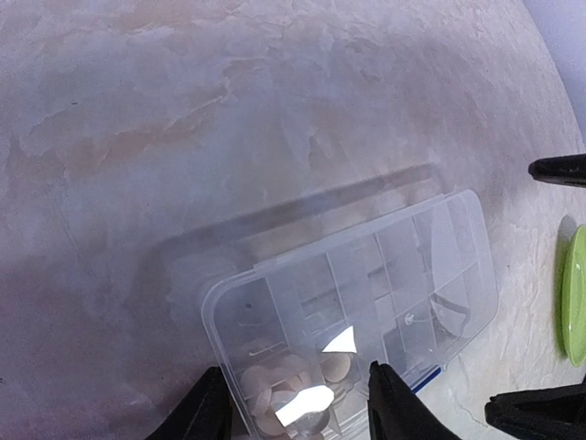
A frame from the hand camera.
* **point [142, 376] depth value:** 8.6cm
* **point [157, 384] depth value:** 8.8cm
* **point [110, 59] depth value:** 9.2cm
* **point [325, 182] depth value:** 12.5cm
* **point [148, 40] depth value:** 10.0cm
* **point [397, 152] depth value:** 14.6cm
